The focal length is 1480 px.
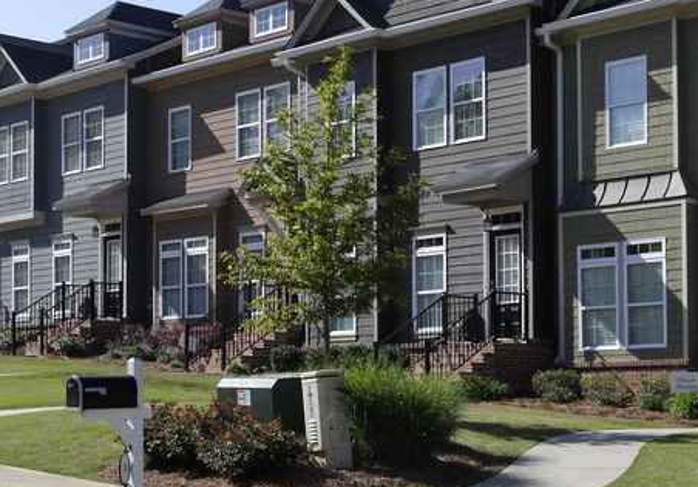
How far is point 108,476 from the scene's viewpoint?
16.4 metres

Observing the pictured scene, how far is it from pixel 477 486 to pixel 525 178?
12.6 m

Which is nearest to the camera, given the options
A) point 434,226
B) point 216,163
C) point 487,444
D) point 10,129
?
point 487,444

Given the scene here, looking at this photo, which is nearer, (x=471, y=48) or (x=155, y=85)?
(x=471, y=48)

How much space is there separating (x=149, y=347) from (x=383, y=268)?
14.5m

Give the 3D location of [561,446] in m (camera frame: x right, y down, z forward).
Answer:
(2.63, 2.51, 18.41)

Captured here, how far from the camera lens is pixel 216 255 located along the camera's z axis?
3533cm

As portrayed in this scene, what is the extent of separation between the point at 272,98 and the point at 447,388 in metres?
18.5

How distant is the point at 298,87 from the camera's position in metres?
33.4

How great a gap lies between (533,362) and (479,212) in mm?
3418

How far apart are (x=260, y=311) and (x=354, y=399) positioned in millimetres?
6266

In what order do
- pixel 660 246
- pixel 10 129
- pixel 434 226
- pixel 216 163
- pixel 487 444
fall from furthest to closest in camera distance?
pixel 10 129
pixel 216 163
pixel 434 226
pixel 660 246
pixel 487 444

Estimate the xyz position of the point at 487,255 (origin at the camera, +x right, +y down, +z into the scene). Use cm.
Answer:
(267, 24, 2860)

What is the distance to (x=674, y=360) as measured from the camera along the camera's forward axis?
24.8 metres

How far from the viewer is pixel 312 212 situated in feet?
70.4

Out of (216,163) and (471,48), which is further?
(216,163)

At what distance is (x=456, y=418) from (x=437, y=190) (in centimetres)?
1115

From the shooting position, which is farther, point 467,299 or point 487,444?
point 467,299

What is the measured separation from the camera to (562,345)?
2704 centimetres

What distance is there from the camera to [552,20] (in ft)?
91.5

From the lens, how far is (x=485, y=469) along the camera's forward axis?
1658 cm

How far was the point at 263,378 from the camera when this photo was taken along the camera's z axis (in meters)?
17.2

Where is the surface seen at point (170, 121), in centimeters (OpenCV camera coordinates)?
(-451, -312, 3815)
